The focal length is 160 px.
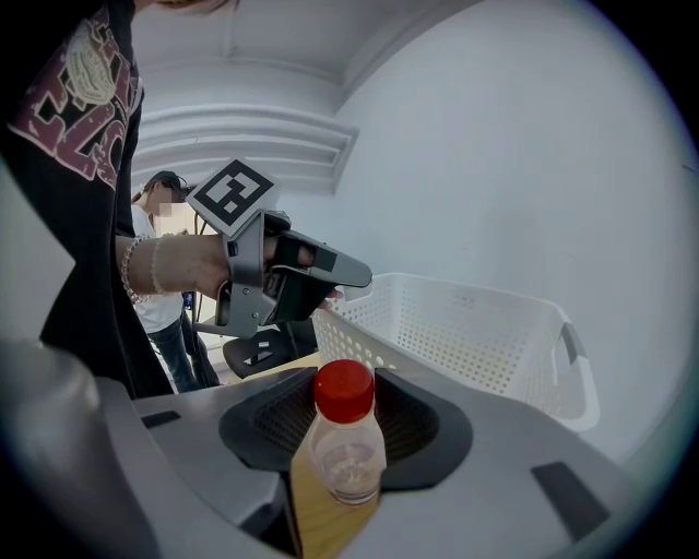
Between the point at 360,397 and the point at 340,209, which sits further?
the point at 340,209

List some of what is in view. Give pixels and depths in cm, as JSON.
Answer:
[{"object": "basket", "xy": [480, 329], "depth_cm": 26.3}, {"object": "red cap", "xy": [344, 391], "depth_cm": 8.0}]

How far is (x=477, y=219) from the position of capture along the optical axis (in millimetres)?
586

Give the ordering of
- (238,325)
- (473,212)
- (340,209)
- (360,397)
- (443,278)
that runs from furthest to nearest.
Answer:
1. (340,209)
2. (443,278)
3. (473,212)
4. (238,325)
5. (360,397)

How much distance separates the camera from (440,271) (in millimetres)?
800

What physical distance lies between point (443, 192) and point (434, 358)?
30.06 inches

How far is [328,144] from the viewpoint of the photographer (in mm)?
1199

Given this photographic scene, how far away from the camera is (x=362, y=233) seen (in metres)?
1.310

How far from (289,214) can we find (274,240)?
1.499 m

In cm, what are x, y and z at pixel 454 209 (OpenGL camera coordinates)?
(50.7, 36.3, -66.3)

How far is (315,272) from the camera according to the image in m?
0.152

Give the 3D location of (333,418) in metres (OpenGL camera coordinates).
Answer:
(-0.008, -0.075, -0.078)

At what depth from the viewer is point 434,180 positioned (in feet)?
2.332

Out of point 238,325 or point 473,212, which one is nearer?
point 238,325

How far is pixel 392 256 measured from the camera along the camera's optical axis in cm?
107.5

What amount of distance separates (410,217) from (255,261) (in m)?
0.968

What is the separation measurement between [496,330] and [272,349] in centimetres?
144.6

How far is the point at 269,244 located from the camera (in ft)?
0.457
